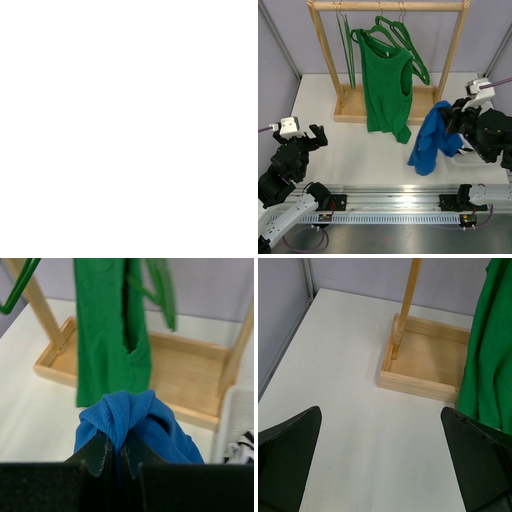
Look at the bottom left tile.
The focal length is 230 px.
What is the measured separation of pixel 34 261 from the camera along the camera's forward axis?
0.43 metres

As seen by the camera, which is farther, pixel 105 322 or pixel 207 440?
pixel 207 440

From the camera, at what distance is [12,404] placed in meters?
0.72

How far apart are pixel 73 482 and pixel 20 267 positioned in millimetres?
630

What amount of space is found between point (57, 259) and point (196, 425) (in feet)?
2.32

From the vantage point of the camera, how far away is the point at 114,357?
55.5 centimetres

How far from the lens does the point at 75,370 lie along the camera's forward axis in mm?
752

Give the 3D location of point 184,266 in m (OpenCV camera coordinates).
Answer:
(0.162, -0.339, 0.677)

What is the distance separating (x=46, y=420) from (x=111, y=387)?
231 mm

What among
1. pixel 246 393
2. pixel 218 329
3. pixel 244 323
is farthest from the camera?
pixel 218 329

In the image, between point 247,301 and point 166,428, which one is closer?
point 166,428

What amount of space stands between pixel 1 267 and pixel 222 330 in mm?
831

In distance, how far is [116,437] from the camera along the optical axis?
0.10 meters

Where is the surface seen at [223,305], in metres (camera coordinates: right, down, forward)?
(0.300, -0.245, 0.739)

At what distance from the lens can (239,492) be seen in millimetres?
32

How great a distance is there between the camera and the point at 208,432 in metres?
0.59

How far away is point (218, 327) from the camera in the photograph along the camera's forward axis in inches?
30.56

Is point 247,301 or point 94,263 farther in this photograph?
point 247,301

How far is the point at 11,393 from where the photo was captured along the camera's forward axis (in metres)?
0.74

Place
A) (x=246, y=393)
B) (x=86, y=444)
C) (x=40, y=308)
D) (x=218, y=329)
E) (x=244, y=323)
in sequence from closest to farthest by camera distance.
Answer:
(x=86, y=444) < (x=244, y=323) < (x=246, y=393) < (x=40, y=308) < (x=218, y=329)

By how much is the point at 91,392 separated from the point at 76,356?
0.20m

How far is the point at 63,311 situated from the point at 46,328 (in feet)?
0.91

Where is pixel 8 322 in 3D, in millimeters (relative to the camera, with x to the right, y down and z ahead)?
(-492, -259, 955)
